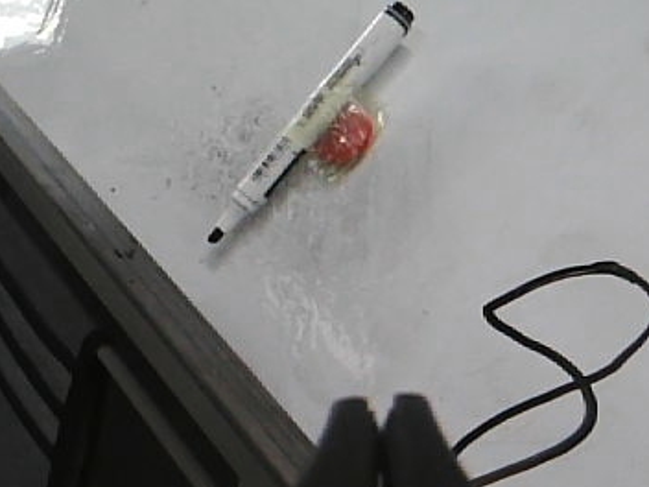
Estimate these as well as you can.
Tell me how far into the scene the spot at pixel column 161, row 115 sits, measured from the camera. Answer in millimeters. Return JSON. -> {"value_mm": 485}
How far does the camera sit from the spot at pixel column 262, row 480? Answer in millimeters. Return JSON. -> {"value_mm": 378}
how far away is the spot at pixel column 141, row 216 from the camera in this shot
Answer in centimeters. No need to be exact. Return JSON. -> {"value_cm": 46}
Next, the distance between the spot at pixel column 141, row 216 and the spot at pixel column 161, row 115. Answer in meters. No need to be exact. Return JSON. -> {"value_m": 0.06}
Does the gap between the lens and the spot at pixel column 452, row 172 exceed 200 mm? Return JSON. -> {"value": true}
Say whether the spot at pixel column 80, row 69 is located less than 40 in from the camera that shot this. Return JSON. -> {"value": true}
